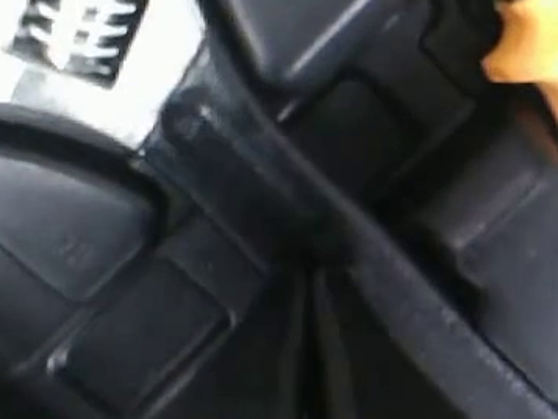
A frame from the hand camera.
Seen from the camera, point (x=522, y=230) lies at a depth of 0.122 m.
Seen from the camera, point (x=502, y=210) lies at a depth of 0.122 m.
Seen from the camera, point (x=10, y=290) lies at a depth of 0.130 m.
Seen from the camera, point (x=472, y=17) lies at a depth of 0.124 m.
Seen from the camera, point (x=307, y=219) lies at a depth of 0.119 m.
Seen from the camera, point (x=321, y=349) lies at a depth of 0.097 m.
